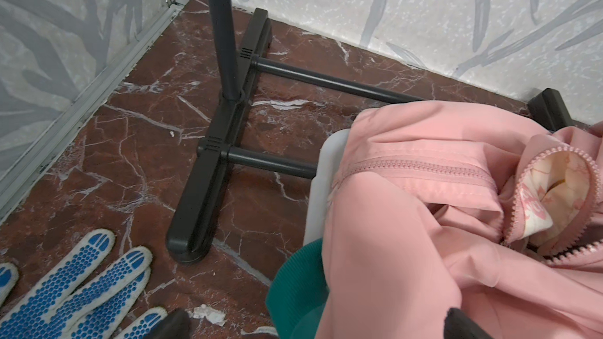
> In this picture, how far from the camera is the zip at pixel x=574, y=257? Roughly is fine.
The camera is 175 mm from the zip at pixel x=574, y=257.
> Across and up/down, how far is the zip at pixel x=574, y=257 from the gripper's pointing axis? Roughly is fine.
In gripper coordinates, pointing the fingers straight at the zip at pixel x=574, y=257 calls for a shift of 170 mm to the right and 37 mm down.
